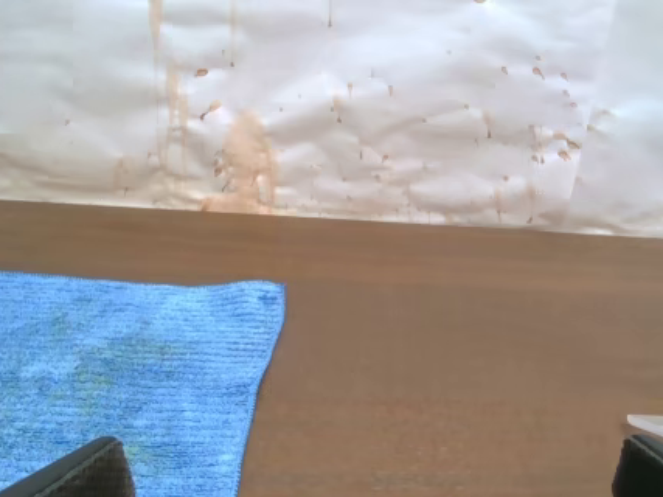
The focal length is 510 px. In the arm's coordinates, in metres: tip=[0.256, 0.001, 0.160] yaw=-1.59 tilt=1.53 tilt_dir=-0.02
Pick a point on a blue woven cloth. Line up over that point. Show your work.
Blue woven cloth: at (31, 364)
Where the gripper would land: below the image
Gap right in the image ≈ -0.234 m
Gap up in the image ≈ 0.196 m
Image right, in the arm's axes = (cos(yaw), sin(yaw)) = (cos(-1.59), sin(-1.59)) = (-0.019, -1.000)
Image up, in the arm's axes = (-sin(yaw), cos(yaw)) = (1.000, -0.019)
Move = gap right * image right + gap up * image up = -0.234 * (-0.019, -1.000) + 0.196 * (1.000, -0.019) = (0.200, 0.230) m
Goal = tip + move = (0.256, 0.001) + (0.200, 0.230) = (0.456, 0.231) m
Distance to move = sqrt(0.200^2 + 0.230^2) = 0.305 m
Lined up before moving (within 0.02 m)? 0.305 >= 0.02, so no
